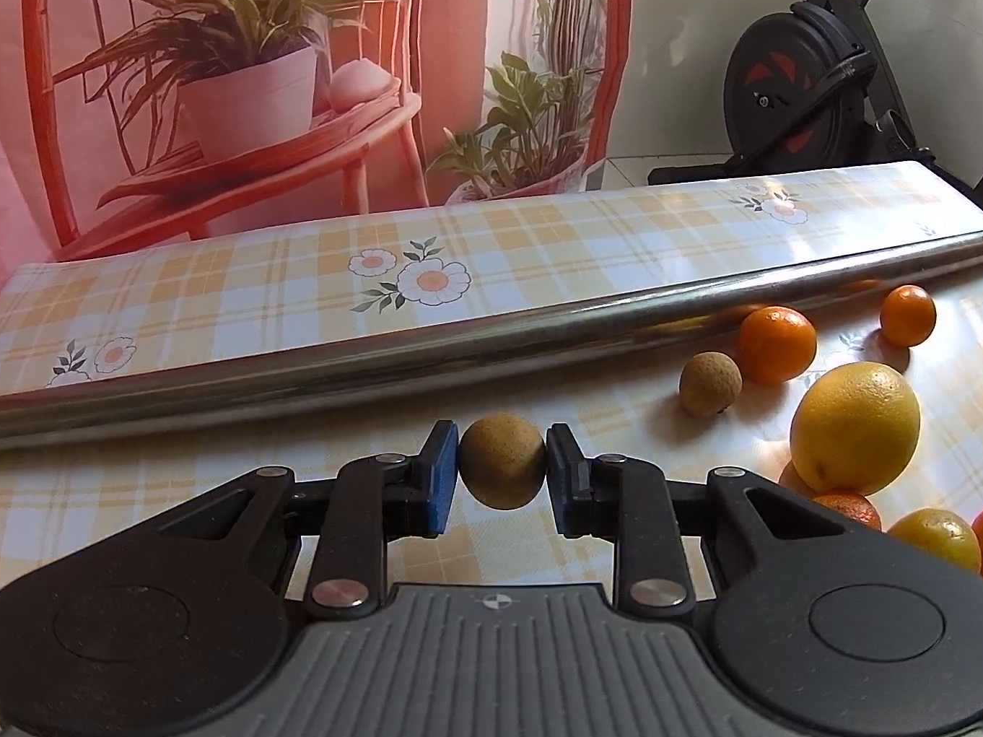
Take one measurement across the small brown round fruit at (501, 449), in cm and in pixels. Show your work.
Actual span ≈ 2.6 cm
Edge pixels: (501, 413), (501, 509)
Span in pixels = 509 − 413 = 96 px
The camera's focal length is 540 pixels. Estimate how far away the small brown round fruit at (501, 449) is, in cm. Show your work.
Distance = focal length × actual span ÷ span in pixels = 540 × 2.6 ÷ 96 = 14.6 cm
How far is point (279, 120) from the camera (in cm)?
45.9
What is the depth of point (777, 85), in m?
1.098
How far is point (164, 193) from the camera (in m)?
0.407
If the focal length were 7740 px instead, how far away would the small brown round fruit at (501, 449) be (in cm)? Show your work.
Distance = focal length × actual span ÷ span in pixels = 7740 × 2.6 ÷ 96 = 209.6 cm
